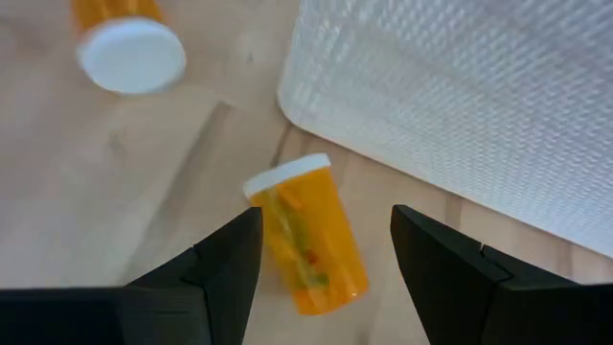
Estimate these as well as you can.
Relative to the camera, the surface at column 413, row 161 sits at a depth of 0.175 meters.
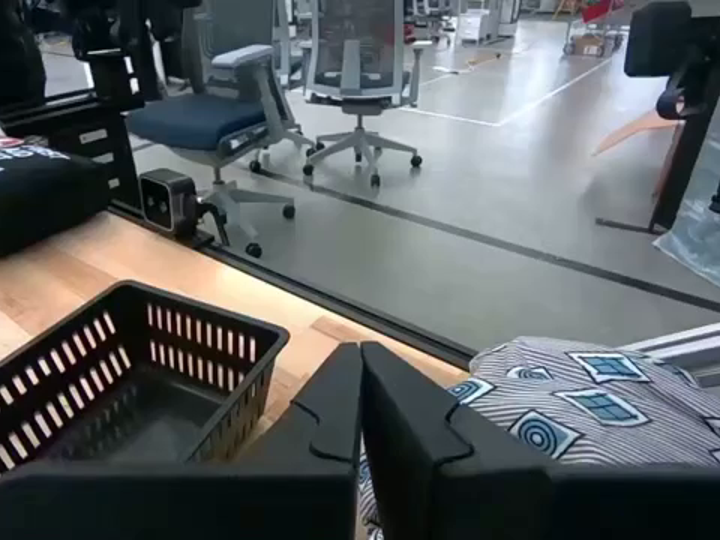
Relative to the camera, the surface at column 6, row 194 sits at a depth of 0.365 meters.
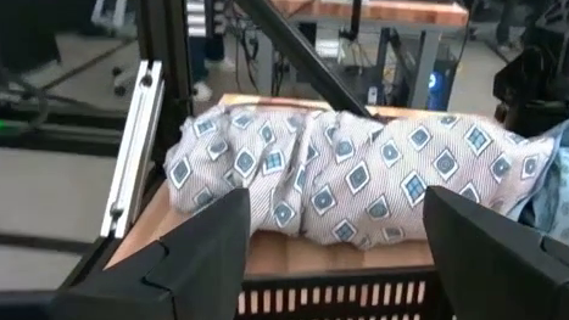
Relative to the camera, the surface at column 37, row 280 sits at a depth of 1.342 meters.
